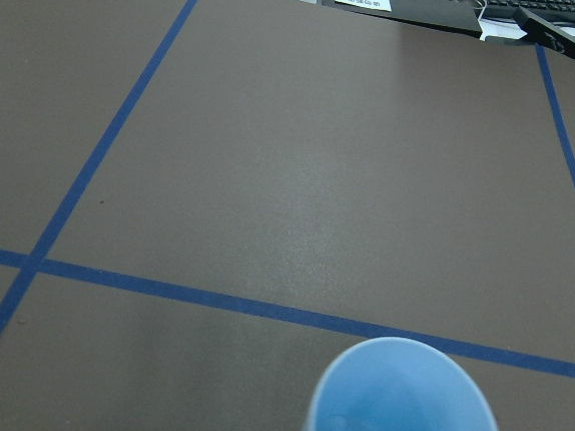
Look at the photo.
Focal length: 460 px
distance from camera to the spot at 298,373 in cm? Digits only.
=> 28.1
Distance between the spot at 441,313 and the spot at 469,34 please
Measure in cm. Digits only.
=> 45.9
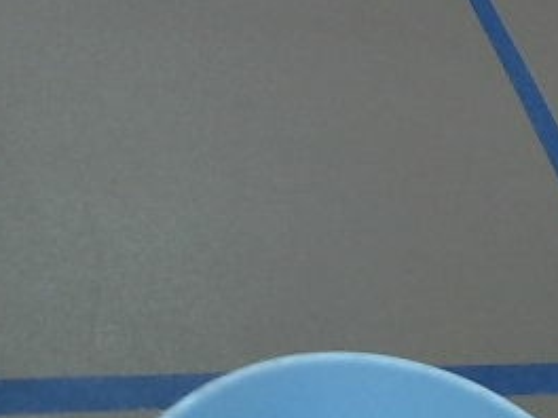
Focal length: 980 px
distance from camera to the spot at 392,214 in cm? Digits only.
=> 30.0
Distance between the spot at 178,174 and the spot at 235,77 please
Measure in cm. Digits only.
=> 5.5
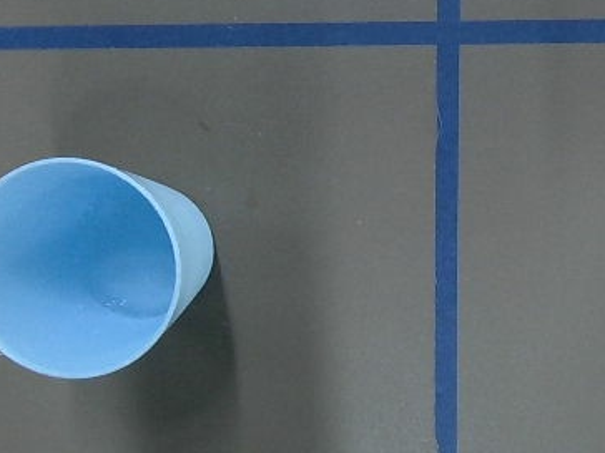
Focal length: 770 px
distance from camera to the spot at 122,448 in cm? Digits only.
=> 36.7
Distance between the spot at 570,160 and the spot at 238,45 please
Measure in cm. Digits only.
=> 15.5
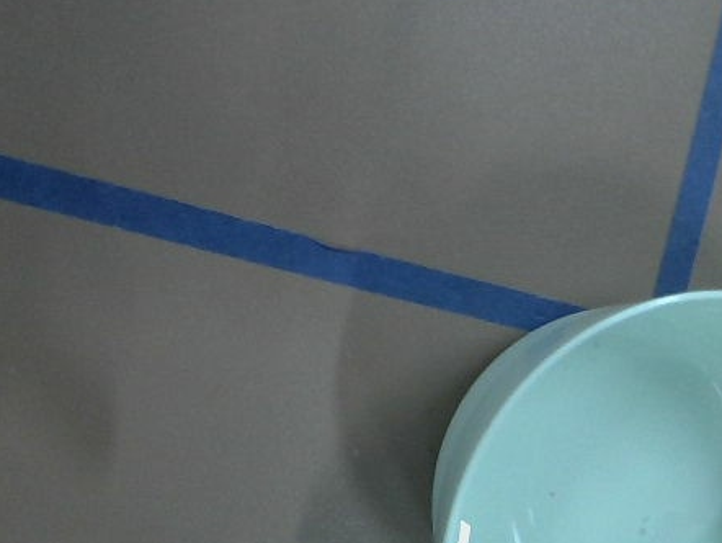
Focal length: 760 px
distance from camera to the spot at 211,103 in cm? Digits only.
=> 18.2
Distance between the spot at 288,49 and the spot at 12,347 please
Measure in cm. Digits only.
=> 9.7
